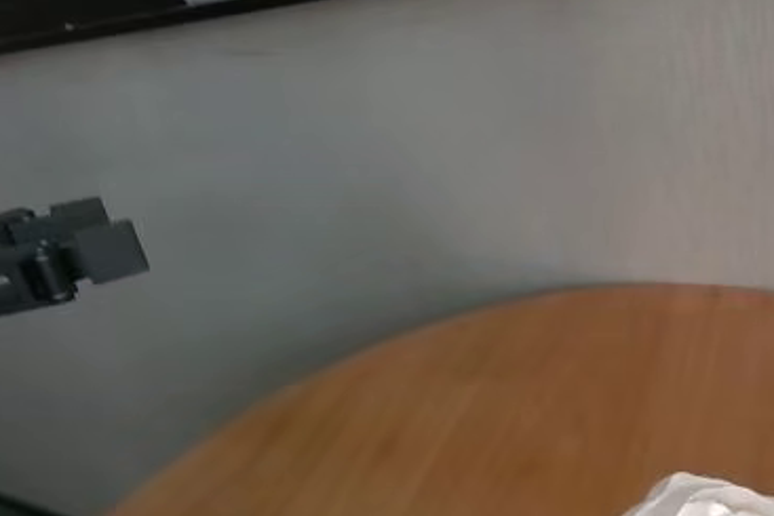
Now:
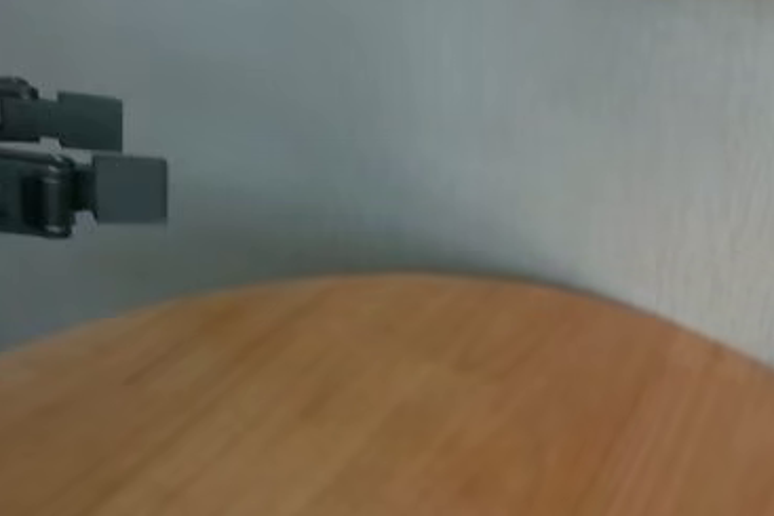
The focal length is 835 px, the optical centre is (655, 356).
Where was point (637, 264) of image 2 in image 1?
[625, 243]
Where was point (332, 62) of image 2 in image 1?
[323, 171]
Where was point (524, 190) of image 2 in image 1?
[511, 217]
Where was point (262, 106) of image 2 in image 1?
[282, 231]
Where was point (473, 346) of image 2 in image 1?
[507, 357]
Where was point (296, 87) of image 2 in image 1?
[303, 204]
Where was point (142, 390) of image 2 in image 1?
[252, 477]
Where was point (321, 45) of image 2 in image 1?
[310, 160]
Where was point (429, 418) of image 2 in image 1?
[484, 423]
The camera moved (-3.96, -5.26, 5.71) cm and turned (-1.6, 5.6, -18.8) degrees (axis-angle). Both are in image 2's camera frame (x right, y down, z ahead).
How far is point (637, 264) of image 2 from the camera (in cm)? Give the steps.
In image 1: (625, 243)
Lens distortion: small
Corrected for the turn = (625, 243) rotated by (1.6, -5.6, 18.8) degrees = (586, 202)
Shift in y = 202 - 264 = -62 px
Pixels from centre = 202 - 356 = -154 px
Depth = (focal length * move down - pixels from centre * move ahead) / shift = (835 * (-5.26) - (-154) * 5.71) / (-62) = (-4392.1 - (-879.34)) / (-62) = -3512.76 / (-62) = 56.7 cm
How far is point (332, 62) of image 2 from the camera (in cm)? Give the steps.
In image 1: (323, 171)
Lens distortion: small
Corrected for the turn = (323, 171) rotated by (1.6, -5.6, 18.8) degrees = (309, 23)
Shift in y = 23 - 62 = -39 px
Pixels from centre = 23 - 356 = -333 px
Depth = (focal length * move down - pixels from centre * move ahead) / shift = (835 * (-5.26) - (-333) * 5.71) / (-39) = (-4392.1 - (-1901.43)) / (-39) = -2490.67 / (-39) = 63.9 cm
